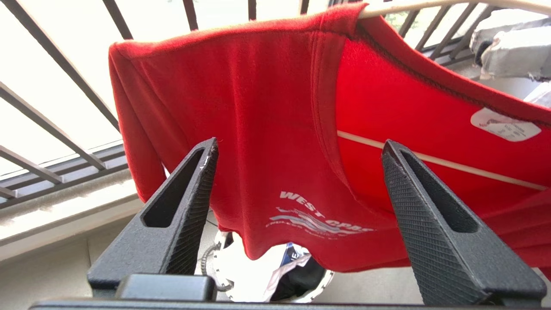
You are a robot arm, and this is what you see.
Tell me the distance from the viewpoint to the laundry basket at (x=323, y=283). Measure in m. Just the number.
0.779

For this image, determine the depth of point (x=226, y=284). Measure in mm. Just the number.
788

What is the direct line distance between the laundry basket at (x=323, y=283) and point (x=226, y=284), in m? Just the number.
0.273

